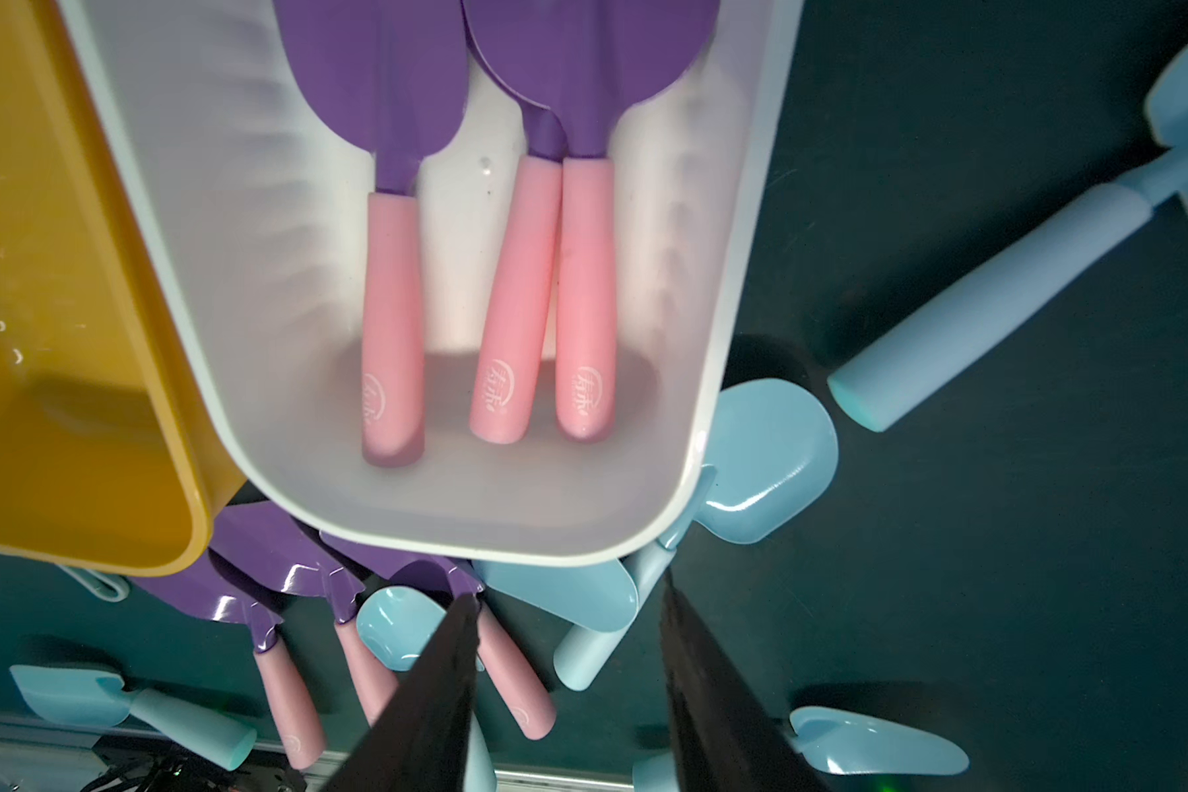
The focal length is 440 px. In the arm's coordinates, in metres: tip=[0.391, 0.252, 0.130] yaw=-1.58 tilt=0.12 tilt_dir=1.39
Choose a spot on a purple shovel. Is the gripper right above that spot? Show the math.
Purple shovel: at (378, 59)
Spot straight below the gripper: (591, 412)
Error right in the picture ≈ -0.076 m
Error up in the picture ≈ 0.111 m
Picture right, in the arm's axes = (cos(yaw), sin(yaw)) = (cos(-1.58), sin(-1.58)) = (-0.009, -1.000)
Picture up, in the arm's axes = (-sin(yaw), cos(yaw)) = (1.000, -0.009)
Move = error right × picture right + error up × picture up = -0.076 × (-0.009, -1.000) + 0.111 × (1.000, -0.009) = (0.112, 0.075) m
Goal = tip + move = (0.391, 0.252) + (0.112, 0.075) = (0.503, 0.327) m
Length of the move = √(0.112² + 0.075²) = 0.135 m
Lined up (within 0.02 m)? 0.135 ≥ 0.02, so no
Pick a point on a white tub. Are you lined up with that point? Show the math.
White tub: at (246, 185)
Spot straight below the gripper: (591, 412)
Error right in the picture ≈ -0.116 m
Error up in the picture ≈ 0.075 m
Picture right, in the arm's axes = (cos(yaw), sin(yaw)) = (cos(-1.58), sin(-1.58)) = (-0.009, -1.000)
Picture up, in the arm's axes = (-sin(yaw), cos(yaw)) = (1.000, -0.009)
Move = error right × picture right + error up × picture up = -0.116 × (-0.009, -1.000) + 0.075 × (1.000, -0.009) = (0.076, 0.115) m
Goal = tip + move = (0.391, 0.252) + (0.076, 0.115) = (0.467, 0.367) m
Length of the move = √(0.076² + 0.115²) = 0.138 m
Lined up (within 0.02 m)? 0.138 ≥ 0.02, so no
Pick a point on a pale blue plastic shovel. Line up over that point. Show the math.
Pale blue plastic shovel: at (981, 309)
Spot straight below the gripper: (591, 412)
Error right in the picture ≈ 0.132 m
Error up in the picture ≈ 0.040 m
Picture right, in the arm's axes = (cos(yaw), sin(yaw)) = (cos(-1.58), sin(-1.58)) = (-0.009, -1.000)
Picture up, in the arm's axes = (-sin(yaw), cos(yaw)) = (1.000, -0.009)
Move = error right × picture right + error up × picture up = 0.132 × (-0.009, -1.000) + 0.040 × (1.000, -0.009) = (0.039, -0.132) m
Goal = tip + move = (0.391, 0.252) + (0.039, -0.132) = (0.430, 0.120) m
Length of the move = √(0.039² + (-0.132)²) = 0.138 m
Lined up already (within 0.02 m)? 0.138 ≥ 0.02, so no
